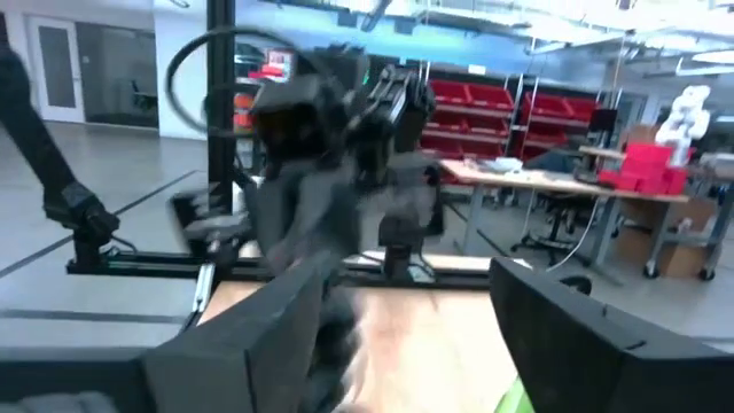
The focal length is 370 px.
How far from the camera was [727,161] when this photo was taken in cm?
308.4

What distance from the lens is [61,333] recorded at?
1662 mm

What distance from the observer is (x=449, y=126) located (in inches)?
171.51

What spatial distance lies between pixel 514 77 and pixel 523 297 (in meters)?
4.98

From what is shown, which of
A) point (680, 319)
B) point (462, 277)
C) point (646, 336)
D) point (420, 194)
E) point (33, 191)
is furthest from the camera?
point (33, 191)

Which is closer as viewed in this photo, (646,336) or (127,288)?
(646,336)

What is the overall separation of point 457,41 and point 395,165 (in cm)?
522.8

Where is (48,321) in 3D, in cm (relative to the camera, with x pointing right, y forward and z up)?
(-150.3, 172.6, -53.0)

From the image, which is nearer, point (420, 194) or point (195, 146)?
point (420, 194)

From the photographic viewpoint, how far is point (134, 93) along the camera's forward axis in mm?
5126

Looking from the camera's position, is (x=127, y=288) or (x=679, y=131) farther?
(x=679, y=131)

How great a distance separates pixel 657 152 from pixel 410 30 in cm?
330.7

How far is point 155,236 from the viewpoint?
8.643 ft

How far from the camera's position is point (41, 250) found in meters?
2.32

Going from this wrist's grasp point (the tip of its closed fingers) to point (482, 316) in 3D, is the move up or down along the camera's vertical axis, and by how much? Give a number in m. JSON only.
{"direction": "down", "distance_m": 0.183}

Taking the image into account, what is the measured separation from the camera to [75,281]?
2047mm

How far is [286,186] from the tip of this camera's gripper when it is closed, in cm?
14.0

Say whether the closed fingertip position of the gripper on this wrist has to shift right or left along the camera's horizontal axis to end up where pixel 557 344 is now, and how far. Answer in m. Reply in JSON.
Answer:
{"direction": "right", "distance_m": 0.027}

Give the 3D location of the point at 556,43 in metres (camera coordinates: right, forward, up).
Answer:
(2.433, 4.735, 2.141)

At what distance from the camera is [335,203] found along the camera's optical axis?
21.9 cm

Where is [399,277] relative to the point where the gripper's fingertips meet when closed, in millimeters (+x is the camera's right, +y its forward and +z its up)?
(56, 668, -123)

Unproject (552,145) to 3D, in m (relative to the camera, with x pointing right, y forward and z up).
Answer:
(2.336, 4.678, 0.813)

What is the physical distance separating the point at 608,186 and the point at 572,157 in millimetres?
772

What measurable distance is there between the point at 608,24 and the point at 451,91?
2.21 meters

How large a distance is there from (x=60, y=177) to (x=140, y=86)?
545.7 cm

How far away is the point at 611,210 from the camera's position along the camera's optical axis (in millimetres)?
2968

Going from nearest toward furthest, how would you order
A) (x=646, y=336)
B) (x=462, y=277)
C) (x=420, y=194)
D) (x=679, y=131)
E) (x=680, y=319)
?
(x=646, y=336) < (x=420, y=194) < (x=462, y=277) < (x=680, y=319) < (x=679, y=131)
